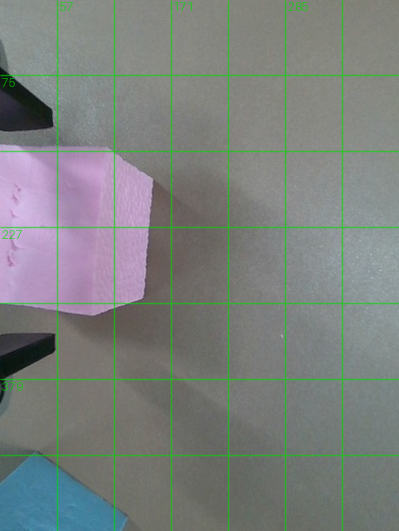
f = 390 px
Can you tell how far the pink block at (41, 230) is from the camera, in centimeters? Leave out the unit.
13.7
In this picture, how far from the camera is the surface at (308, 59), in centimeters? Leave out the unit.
17.9
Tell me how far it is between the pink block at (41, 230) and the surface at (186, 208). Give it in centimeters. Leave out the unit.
7.4
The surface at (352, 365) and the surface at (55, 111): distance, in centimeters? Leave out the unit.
19.4
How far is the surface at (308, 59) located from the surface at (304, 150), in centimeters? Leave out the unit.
4.3
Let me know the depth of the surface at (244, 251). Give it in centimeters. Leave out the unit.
18.6
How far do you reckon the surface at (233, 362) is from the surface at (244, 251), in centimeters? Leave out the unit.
5.4
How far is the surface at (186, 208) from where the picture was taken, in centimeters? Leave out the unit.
18.9
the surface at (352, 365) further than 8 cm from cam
Yes.
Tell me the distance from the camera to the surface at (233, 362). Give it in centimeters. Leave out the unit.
18.8
